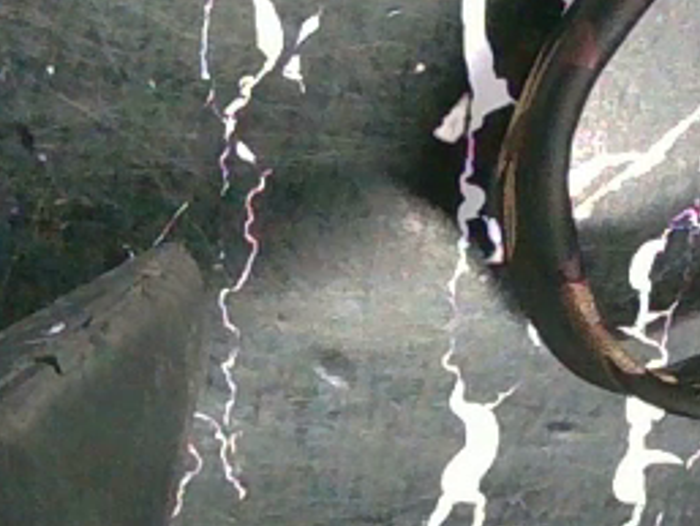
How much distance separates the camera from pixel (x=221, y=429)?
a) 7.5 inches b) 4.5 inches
a
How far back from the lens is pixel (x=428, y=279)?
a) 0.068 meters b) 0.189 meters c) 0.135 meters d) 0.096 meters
b
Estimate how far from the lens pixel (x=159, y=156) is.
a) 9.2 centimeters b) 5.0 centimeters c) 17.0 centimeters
c
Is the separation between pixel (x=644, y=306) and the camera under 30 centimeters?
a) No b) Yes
b
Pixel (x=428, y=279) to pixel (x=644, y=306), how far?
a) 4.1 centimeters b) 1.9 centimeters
a
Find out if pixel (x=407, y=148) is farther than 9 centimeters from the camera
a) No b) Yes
b
